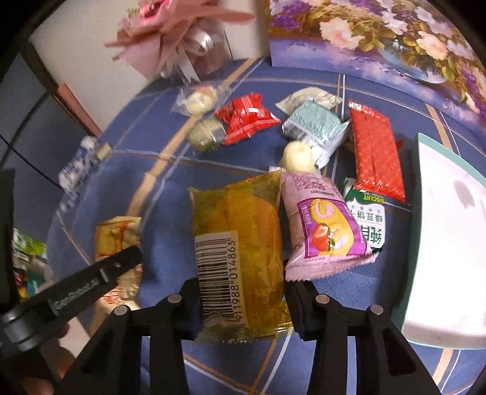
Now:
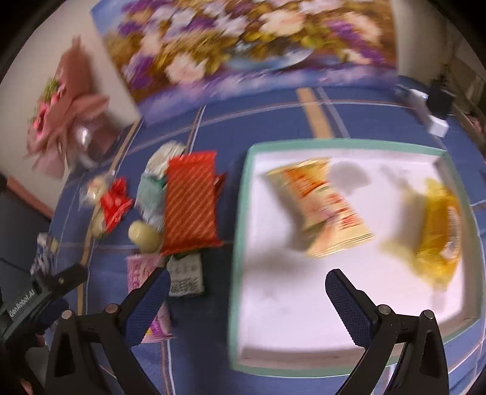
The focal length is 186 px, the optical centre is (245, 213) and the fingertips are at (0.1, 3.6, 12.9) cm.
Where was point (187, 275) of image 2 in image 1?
[370, 223]
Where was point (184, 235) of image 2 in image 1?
[383, 180]
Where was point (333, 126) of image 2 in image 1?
[454, 149]
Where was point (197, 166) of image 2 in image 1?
[379, 122]
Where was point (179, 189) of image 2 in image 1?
[368, 134]
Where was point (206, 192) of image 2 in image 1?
[394, 151]
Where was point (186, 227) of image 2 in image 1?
[384, 173]
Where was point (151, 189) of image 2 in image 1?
[328, 117]
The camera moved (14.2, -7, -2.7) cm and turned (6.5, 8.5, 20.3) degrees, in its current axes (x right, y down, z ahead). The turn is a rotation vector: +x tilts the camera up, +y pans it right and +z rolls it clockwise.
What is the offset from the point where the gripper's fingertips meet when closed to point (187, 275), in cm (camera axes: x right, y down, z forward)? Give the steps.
Same point in image 1: (370, 223)
Lens distortion: too large to triangulate
Depth ~ 17.0 cm
Right of the camera ~ -5.7 cm
Down from the camera ~ 6.1 cm
From the fingertips = (right, down, depth) - fingertips = (-5.7, 6.1, 17.0) - (0.1, 3.6, 12.9) = (-5.8, 2.5, 4.1) cm
If I closed now, would that point be between the fingertips? no
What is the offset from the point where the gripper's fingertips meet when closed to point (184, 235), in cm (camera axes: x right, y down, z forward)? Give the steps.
Same point in image 1: (383, 180)
Lens distortion: too large to triangulate
Depth ~ 17.4 cm
Right of the camera ~ -6.0 cm
Down from the camera ~ 2.1 cm
From the fingertips = (right, down, depth) - fingertips = (-6.0, 2.1, 17.4) - (0.1, 3.6, 12.9) = (-6.1, -1.5, 4.5) cm
If I closed now, would that point be between the fingertips? no
